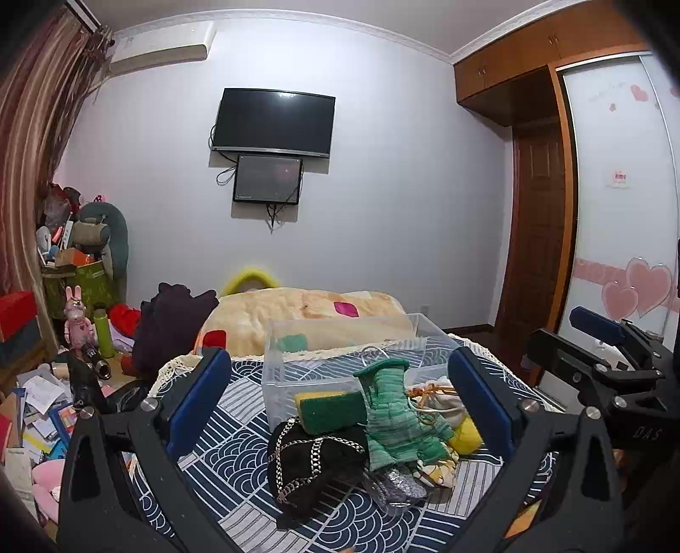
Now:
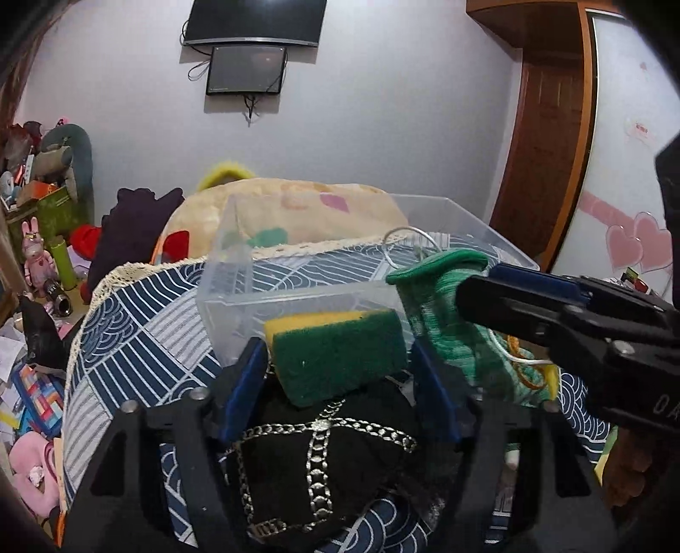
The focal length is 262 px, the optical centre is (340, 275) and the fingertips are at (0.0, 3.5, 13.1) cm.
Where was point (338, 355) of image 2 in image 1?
[331, 412]
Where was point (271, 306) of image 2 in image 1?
[299, 388]
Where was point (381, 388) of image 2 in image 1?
[353, 429]
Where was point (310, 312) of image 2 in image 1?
[318, 391]
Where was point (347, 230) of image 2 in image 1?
[356, 335]
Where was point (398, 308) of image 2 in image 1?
[362, 389]
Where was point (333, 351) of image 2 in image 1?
[329, 410]
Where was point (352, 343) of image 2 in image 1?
[339, 407]
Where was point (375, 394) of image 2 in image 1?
[349, 432]
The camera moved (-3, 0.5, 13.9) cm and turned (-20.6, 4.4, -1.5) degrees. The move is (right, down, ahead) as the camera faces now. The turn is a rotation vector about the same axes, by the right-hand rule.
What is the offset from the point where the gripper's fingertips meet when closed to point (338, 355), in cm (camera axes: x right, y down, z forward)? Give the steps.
Match in image 1: (331, 412)
Lens distortion: too large to triangulate
Estimated depth ~ 11.1 cm
Right of the camera = (x - centre x) * depth / focal length = (338 - 340) * 11.1 / 262 = -0.1 cm
Down from the camera = (y - centre y) * depth / focal length = (355 - 275) * 11.1 / 262 = 3.4 cm
From the fingertips = (right, down, depth) - fingertips = (-0.1, 3.4, 11.1) - (0.0, 3.5, 13.1) = (-0.1, -0.1, -2.0) cm
Between the fingers? yes
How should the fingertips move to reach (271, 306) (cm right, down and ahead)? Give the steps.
Match in image 1: (299, 388)
Lens distortion: too large to triangulate
Estimated depth ~ 12.2 cm
Right of the camera = (x - centre x) * depth / focal length = (271 - 340) * 12.2 / 262 = -3.2 cm
Down from the camera = (y - centre y) * depth / focal length = (306 - 275) * 12.2 / 262 = 1.4 cm
From the fingertips = (right, down, depth) - fingertips = (-3.2, 1.4, 12.2) - (0.0, 3.5, 13.1) = (-3.2, -2.1, -0.9) cm
Between the fingers? no
